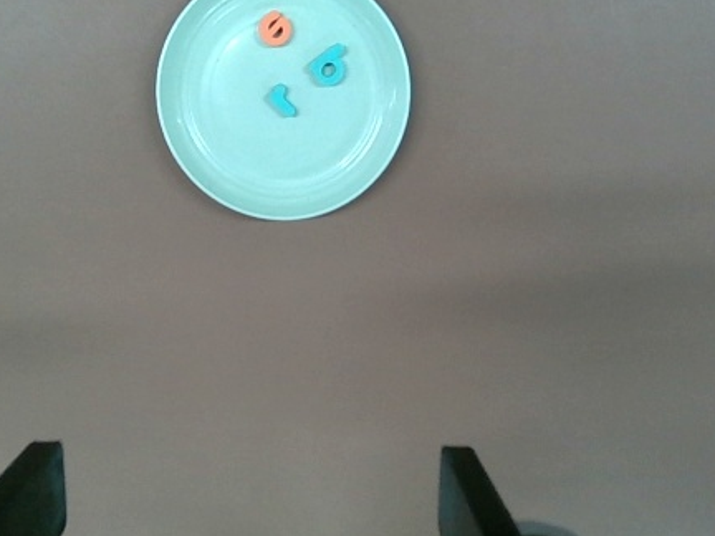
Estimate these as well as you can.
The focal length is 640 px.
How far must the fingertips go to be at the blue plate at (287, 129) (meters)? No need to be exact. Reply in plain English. Distance from the fingertips to the blue plate at (287, 129): 0.39 m.
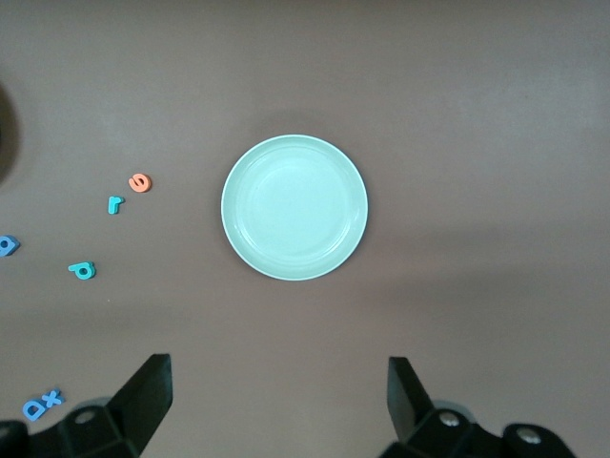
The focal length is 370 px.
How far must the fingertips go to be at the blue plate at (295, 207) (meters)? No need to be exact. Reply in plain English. Distance from the fingertips to the blue plate at (295, 207): 0.37 m.
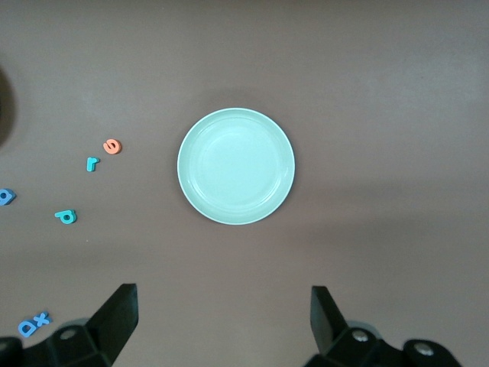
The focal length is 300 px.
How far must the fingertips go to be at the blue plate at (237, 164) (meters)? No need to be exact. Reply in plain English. Distance from the fingertips to the blue plate at (237, 164): 0.37 m.
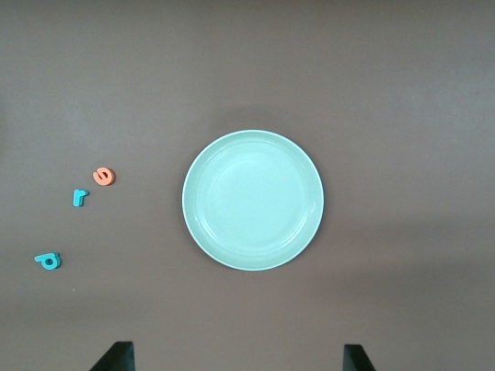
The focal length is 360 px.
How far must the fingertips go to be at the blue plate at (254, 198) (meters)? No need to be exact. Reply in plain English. Distance from the fingertips to the blue plate at (254, 198): 0.37 m.
